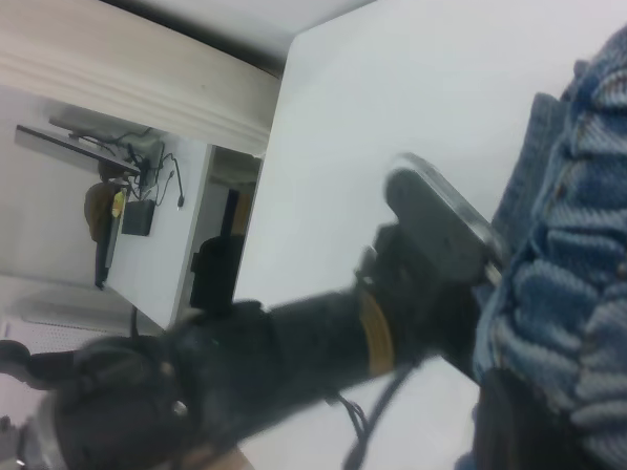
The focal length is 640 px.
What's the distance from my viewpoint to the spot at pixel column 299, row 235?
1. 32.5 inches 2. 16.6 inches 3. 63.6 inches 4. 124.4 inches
1.
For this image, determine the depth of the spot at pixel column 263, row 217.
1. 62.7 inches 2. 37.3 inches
2.
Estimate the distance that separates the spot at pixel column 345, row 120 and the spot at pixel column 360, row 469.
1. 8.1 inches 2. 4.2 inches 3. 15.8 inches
3.
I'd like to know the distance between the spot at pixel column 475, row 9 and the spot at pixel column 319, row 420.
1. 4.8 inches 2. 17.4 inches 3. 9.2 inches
2.
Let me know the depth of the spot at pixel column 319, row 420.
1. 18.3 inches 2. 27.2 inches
2.
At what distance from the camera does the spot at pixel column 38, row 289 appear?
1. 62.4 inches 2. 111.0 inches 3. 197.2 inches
2.
